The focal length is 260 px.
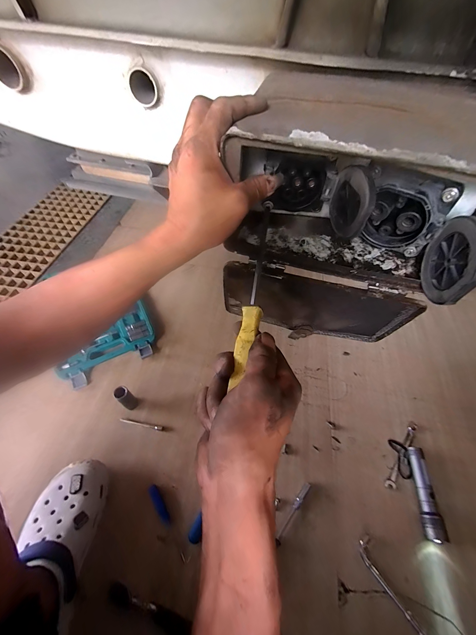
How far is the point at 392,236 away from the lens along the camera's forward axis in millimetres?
300

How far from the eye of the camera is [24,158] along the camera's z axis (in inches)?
46.96

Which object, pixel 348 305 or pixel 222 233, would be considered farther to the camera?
pixel 348 305

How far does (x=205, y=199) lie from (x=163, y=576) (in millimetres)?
548

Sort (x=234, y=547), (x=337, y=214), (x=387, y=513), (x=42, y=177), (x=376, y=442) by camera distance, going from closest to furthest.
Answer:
(x=234, y=547), (x=337, y=214), (x=387, y=513), (x=376, y=442), (x=42, y=177)

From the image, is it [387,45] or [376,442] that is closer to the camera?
[387,45]

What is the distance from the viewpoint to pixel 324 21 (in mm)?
282

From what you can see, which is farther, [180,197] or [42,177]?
[42,177]

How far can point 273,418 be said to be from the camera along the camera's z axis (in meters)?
0.173

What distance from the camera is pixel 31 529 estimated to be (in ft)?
1.344

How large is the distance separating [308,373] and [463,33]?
1.892 feet

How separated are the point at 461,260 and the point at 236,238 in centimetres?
22.3

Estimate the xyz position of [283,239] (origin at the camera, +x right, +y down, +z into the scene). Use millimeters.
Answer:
(57, -99, 322)

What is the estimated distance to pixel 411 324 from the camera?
69.4 cm

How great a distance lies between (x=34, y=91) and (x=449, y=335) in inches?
39.56

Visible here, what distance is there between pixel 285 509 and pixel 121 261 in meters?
0.502

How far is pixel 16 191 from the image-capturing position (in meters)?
1.116

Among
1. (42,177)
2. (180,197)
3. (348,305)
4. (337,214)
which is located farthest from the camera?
(42,177)

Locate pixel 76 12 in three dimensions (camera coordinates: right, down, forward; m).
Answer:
(-0.197, -0.372, 0.312)

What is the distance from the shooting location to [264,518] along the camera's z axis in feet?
0.526

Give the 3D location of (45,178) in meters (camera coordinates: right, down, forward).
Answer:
(-0.866, -0.626, 1.149)

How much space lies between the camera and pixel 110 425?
554mm

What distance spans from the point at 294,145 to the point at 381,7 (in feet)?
0.691
